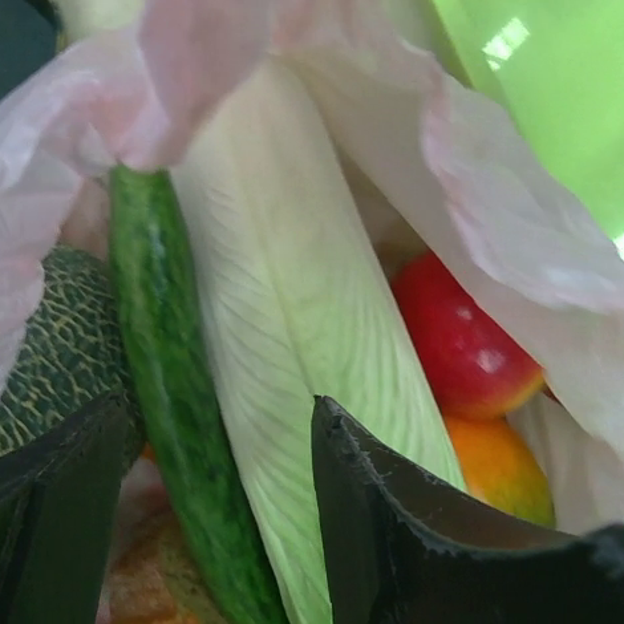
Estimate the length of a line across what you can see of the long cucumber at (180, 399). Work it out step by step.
Real size ~ 2.7 cm
Endpoints: (140, 410), (215, 391)
Size in the image = sqrt((215 - 140)**2 + (410 - 391)**2) = 77 px
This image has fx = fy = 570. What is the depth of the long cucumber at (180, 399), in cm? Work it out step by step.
Depth = focal length * real size / size in the image = 570 * 2.7 / 77 = 20.0 cm
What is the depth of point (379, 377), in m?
0.196
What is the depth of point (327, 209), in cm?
20.6
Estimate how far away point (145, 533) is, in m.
0.262
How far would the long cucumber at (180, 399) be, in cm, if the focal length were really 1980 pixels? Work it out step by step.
Depth = focal length * real size / size in the image = 1980 * 2.7 / 77 = 69.4 cm
